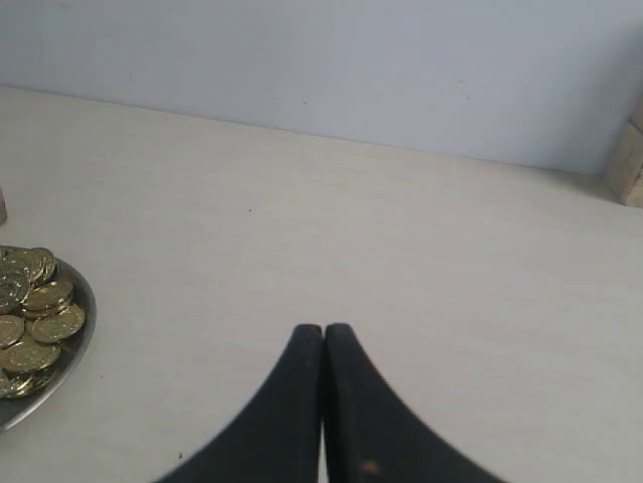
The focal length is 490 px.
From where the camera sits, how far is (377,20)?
1.902 ft

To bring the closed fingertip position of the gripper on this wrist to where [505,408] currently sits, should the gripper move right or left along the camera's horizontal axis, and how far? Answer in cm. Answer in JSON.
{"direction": "right", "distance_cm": 12.1}

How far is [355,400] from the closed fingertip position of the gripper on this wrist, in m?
0.038

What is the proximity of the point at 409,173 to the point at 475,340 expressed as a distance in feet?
0.905

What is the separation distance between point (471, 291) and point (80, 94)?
23.33 inches

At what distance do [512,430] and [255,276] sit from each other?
22.1 centimetres

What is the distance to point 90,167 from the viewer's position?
1.777 feet

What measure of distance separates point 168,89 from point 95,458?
513 millimetres

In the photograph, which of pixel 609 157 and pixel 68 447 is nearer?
pixel 68 447

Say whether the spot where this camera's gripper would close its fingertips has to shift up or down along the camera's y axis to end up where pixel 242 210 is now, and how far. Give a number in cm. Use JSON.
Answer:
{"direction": "up", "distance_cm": 4.4}

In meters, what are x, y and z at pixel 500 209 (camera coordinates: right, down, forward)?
(0.203, -0.013, 0.558)

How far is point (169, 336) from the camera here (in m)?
0.354

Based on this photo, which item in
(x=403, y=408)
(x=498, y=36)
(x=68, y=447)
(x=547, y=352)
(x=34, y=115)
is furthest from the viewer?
(x=34, y=115)

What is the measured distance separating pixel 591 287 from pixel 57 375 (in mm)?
431

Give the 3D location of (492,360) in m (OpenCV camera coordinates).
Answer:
(0.126, 0.102, 0.364)

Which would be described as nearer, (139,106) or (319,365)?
(319,365)

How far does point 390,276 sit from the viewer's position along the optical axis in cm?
43.6

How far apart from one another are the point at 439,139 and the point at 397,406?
1.975 ft

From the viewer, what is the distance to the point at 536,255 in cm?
48.6

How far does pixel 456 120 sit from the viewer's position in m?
0.630

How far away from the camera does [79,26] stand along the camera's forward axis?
0.649 m

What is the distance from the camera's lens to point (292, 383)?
8.7cm

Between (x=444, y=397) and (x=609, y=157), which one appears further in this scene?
(x=609, y=157)

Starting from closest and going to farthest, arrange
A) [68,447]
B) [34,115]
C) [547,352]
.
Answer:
[68,447]
[547,352]
[34,115]

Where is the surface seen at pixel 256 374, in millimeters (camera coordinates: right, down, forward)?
(-42, 103, 333)

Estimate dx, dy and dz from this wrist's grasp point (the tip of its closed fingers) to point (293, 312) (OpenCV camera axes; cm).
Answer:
(-2.2, 3.7, 26.7)

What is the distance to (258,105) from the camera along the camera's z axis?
66.6 centimetres
